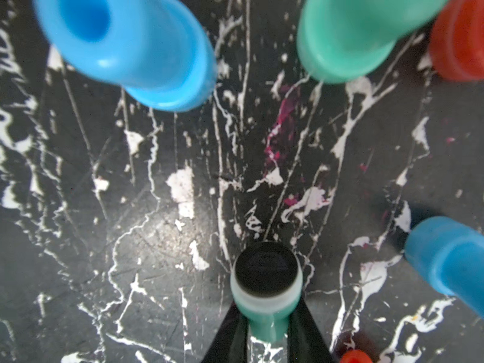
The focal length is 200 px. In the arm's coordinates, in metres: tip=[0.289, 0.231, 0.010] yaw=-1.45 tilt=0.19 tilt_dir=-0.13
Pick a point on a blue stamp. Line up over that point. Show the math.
Blue stamp: pixel (128, 53)
Where the gripper would land: (270, 299)
Gap right in the picture ≈ -0.026 m
Gap up in the picture ≈ 0.085 m
Picture right, in the arm's axes = (cos(yaw), sin(yaw)) = (cos(-1.45), sin(-1.45)) = (0.121, -0.993)
Picture up, in the arm's axes = (-sin(yaw), cos(yaw)) = (0.993, 0.121)
Move = gap right × picture right + gap up × picture up = -0.026 × (0.121, -0.993) + 0.085 × (0.993, 0.121) = (0.081, 0.036) m
Target = tip + move = (0.289, 0.231) + (0.081, 0.036) = (0.370, 0.267) m
Distance to move = √(0.081² + 0.036²) = 0.089 m
Already lined up (within 0.02 m)? 0.089 ≥ 0.02, so no
